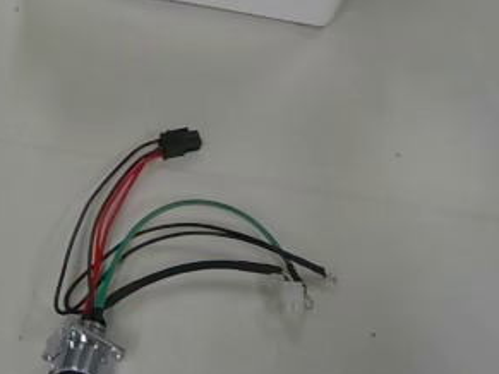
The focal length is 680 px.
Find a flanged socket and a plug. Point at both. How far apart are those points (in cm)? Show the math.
Flanged socket: at (78, 357), depth: about 32.7 cm
Plug: at (179, 143), depth: about 42.4 cm
Offset in the image plane: about 10.7 cm
Depth offset = 42.4 - 32.7 = 9.7 cm
Straight-line distance = sqrt(offset in the image plane^2 + depth offset^2) = sqrt(10.7^2 + 9.7^2) = 14.4 cm
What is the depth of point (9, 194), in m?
0.40
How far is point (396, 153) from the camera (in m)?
0.46
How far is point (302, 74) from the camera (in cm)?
48.6
